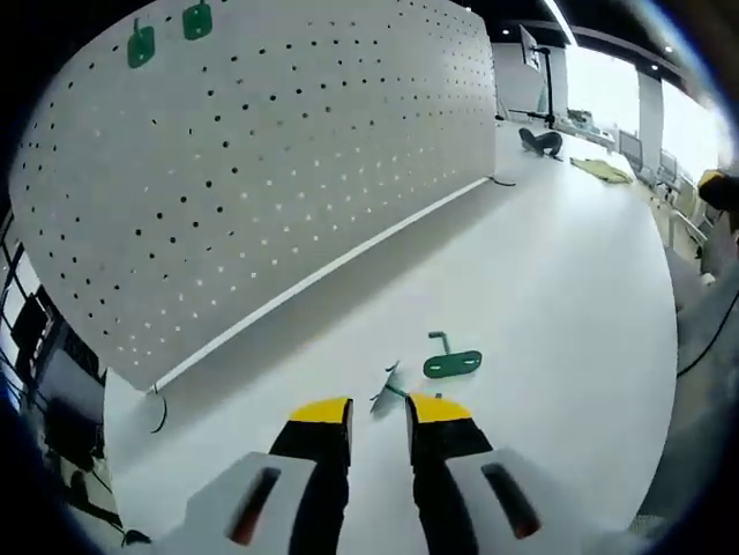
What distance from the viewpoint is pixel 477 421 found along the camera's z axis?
0.140 metres

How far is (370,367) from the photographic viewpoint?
0.190 m

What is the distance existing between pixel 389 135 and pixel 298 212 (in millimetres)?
141

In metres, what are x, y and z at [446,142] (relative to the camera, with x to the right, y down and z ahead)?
(0.108, -0.212, 0.315)

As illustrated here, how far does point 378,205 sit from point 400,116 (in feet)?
0.389

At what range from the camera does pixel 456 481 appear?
44 millimetres

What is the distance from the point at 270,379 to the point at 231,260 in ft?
0.384

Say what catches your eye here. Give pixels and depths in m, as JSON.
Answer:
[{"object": "white pegboard", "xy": [289, 162], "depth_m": 0.198}, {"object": "green hook", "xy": [450, 361], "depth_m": 0.161}]

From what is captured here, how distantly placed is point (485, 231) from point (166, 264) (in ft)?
1.212

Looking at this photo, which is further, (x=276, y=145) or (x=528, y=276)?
(x=528, y=276)

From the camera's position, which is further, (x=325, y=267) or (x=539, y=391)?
(x=325, y=267)

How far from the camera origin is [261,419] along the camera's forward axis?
0.164 metres

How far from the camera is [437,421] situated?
7.5 cm

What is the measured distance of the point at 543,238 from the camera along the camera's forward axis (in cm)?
27.3

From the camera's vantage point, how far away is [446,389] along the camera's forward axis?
0.165 meters

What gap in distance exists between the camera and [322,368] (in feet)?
0.643

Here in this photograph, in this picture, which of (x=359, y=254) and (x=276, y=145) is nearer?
(x=276, y=145)

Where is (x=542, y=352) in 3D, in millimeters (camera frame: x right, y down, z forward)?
(141, 58, 165)
